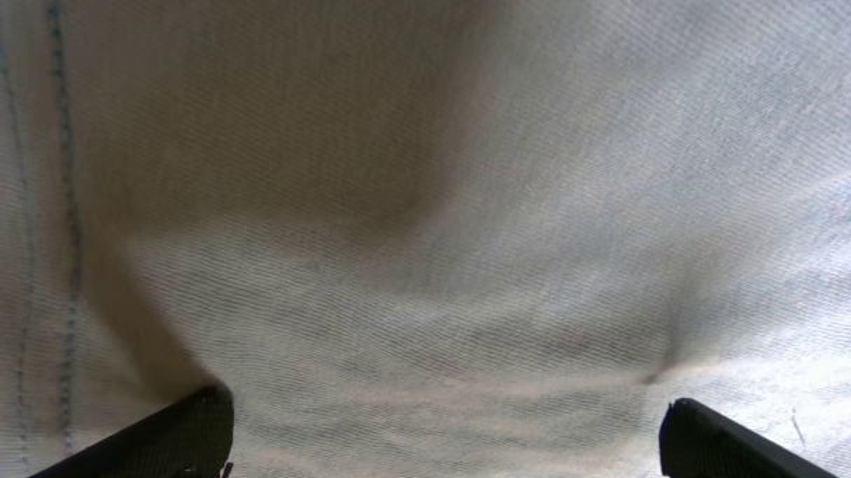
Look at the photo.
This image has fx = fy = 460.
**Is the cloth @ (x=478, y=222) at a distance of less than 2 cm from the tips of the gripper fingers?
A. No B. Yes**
A

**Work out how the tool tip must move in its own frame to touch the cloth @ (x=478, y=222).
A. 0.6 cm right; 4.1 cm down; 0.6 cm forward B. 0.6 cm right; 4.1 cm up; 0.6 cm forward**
B

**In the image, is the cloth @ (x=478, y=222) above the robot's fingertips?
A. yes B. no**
A

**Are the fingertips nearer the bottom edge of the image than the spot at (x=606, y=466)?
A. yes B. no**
B

